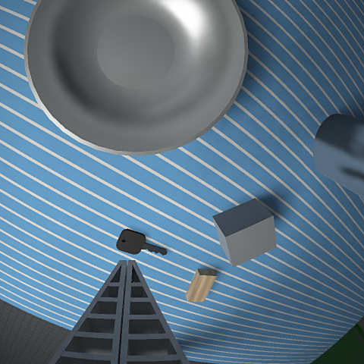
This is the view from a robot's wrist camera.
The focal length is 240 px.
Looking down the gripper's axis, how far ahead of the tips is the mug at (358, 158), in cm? 6.6
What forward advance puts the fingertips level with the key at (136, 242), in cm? 11.9
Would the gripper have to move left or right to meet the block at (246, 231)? right
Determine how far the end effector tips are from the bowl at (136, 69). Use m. 0.158
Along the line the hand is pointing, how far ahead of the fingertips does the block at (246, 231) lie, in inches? 3.5
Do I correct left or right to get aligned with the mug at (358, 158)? right
